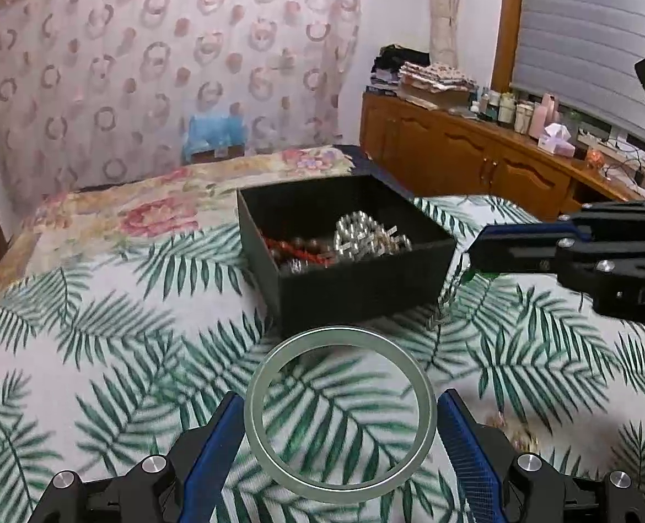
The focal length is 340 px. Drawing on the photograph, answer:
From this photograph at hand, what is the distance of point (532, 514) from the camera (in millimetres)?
44

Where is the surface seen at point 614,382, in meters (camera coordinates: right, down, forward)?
(0.235, 0.088, 0.183)

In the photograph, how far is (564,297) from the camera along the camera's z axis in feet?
0.88

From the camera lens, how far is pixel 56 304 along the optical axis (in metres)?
0.23

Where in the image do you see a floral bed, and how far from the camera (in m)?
(150, 199), 1.101 m

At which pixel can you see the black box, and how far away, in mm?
[371,287], 212 mm

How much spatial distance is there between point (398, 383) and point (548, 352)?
5.11 inches

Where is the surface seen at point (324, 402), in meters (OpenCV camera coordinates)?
(0.001, 0.079, 0.179)

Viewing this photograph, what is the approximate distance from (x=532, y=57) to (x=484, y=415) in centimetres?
201.7

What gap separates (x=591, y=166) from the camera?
1.08 metres

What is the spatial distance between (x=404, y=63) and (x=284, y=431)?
6.548ft

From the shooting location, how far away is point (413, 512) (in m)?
0.13

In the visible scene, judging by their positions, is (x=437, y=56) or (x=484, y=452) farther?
(x=437, y=56)

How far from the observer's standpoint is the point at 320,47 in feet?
5.92

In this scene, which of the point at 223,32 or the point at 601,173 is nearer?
the point at 601,173

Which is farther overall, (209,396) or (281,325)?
(281,325)

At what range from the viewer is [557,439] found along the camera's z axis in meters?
0.15

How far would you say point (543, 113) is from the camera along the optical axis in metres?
1.20

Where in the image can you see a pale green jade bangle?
(339,413)

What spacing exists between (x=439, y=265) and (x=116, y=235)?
973 millimetres
